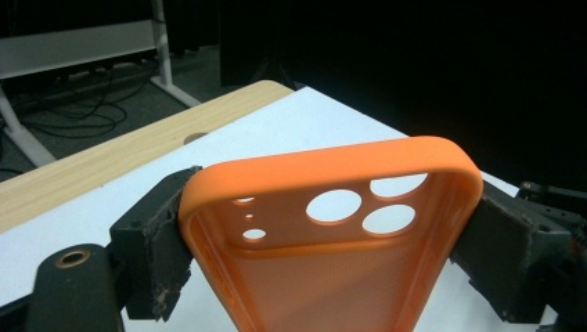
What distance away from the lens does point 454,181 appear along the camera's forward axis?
7.5cm

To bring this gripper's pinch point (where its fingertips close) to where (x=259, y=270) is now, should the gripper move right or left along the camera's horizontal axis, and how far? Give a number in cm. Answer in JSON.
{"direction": "left", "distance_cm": 2.0}

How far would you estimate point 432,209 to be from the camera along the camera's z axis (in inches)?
3.30

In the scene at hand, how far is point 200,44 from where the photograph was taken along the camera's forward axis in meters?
2.17

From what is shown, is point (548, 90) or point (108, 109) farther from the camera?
point (108, 109)

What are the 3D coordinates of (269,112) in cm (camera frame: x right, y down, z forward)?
(-4.0, -8.7, 49.1)

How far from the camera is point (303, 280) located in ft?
0.34

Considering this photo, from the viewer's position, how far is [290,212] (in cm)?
8.2

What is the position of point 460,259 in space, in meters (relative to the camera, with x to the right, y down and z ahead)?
(0.048, 0.027, 0.086)

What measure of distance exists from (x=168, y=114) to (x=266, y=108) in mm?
1241

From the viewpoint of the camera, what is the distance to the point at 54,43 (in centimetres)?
125.2

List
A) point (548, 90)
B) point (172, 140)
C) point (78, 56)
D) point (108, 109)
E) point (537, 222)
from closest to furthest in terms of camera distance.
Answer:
point (537, 222) < point (172, 140) < point (548, 90) < point (78, 56) < point (108, 109)

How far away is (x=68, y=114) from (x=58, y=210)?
1452 millimetres

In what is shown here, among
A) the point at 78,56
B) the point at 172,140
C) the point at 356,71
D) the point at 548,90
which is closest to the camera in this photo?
the point at 172,140

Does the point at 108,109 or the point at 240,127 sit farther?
the point at 108,109

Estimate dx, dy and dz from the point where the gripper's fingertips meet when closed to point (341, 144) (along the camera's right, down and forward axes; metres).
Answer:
(0.063, -0.040, 0.342)

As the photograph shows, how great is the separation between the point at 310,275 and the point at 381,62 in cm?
112.8

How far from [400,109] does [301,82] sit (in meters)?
0.61

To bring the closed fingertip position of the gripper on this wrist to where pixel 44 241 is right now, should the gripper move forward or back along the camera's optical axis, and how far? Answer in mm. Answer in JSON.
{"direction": "forward", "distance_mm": 159}

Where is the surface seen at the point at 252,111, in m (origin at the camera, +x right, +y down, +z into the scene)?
(-0.072, -0.096, 0.529)

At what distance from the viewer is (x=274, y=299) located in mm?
115

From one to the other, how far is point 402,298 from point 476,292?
0.24 m

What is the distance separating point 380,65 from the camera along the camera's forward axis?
3.639ft

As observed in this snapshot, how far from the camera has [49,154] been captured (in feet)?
3.90

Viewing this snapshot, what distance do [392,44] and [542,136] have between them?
529 millimetres

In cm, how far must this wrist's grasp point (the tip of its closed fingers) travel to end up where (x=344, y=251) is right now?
2.9

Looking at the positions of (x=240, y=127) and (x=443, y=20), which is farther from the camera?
(x=443, y=20)
